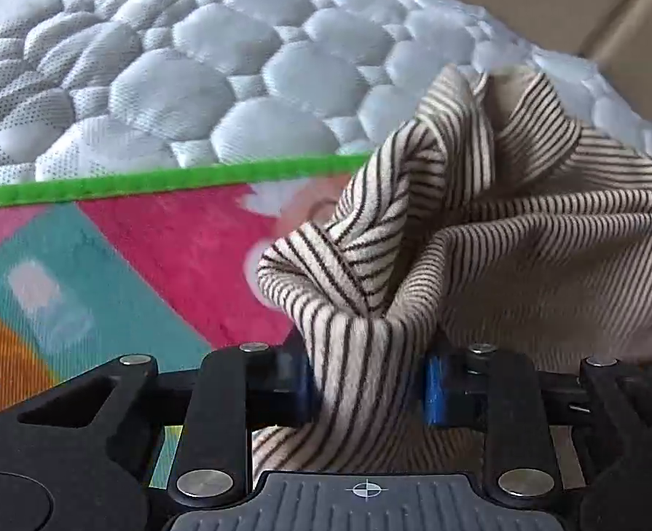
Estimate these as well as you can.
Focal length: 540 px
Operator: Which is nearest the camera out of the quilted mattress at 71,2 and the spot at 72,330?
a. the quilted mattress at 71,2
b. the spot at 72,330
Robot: b. the spot at 72,330
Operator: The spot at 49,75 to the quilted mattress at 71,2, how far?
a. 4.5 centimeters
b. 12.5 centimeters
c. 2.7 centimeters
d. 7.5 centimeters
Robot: d. 7.5 centimeters
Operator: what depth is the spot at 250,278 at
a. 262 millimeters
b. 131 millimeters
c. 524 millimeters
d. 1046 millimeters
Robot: a. 262 millimeters
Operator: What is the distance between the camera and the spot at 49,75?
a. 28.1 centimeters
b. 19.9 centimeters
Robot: a. 28.1 centimeters
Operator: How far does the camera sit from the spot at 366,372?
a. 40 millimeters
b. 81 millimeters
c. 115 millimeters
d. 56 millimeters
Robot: c. 115 millimeters
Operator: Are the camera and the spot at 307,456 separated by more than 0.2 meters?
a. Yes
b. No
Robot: b. No
